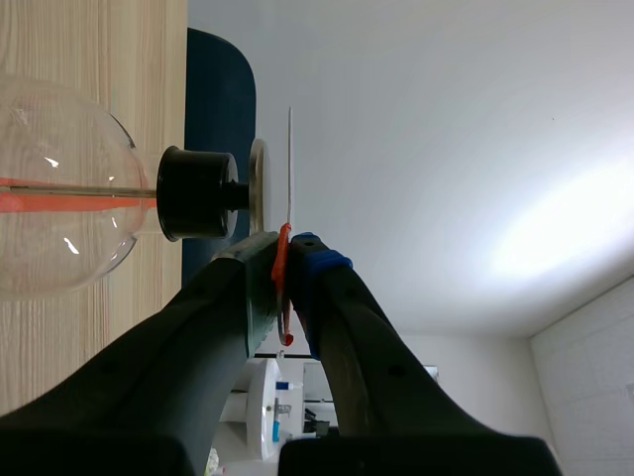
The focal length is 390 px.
Question: What would you say the width of the black stopper at x=201, y=195 is? I need it in cm.
Answer: About 3.5 centimetres.

